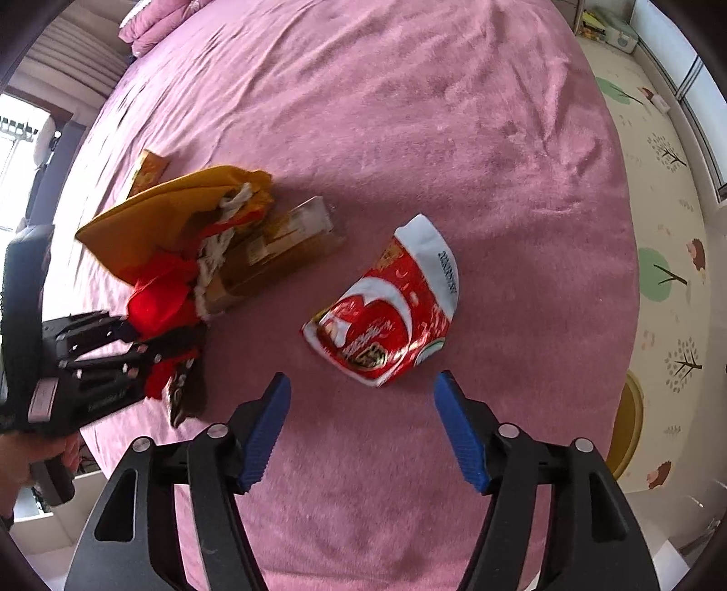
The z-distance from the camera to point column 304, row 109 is 194 mm.
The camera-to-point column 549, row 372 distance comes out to 135 mm.
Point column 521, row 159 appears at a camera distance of 145 mm.
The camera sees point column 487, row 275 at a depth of 148 mm.
